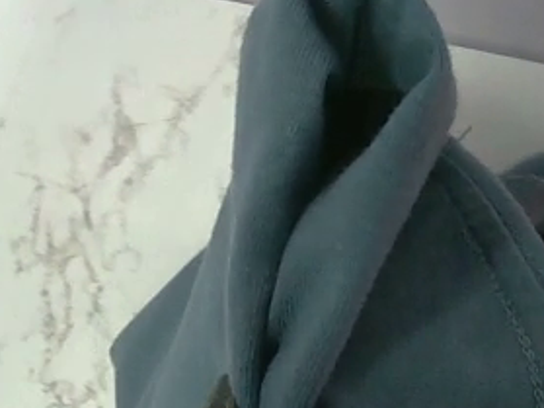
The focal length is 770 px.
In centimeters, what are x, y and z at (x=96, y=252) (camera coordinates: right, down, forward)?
(-8.6, 2.4, 37.4)

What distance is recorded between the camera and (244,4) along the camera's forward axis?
398mm

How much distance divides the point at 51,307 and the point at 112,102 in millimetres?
108

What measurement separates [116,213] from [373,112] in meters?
0.271

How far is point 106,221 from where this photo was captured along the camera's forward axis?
14.89 inches

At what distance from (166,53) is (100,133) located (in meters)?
0.053

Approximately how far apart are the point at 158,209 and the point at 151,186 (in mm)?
13

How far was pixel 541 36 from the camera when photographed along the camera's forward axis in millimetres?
338

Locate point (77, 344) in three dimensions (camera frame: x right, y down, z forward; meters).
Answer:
(-0.094, 0.068, 0.362)

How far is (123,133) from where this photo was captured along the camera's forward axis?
1.282 ft

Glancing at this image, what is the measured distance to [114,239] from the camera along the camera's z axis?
0.374 metres

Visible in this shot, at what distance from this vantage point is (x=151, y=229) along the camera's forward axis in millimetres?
372

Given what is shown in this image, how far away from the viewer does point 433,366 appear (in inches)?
5.07

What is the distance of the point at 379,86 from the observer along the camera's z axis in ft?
0.409

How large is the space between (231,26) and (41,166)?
0.120m

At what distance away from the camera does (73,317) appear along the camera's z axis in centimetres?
36.7

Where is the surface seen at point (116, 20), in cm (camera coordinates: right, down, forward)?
(-8.1, -9.5, 41.2)
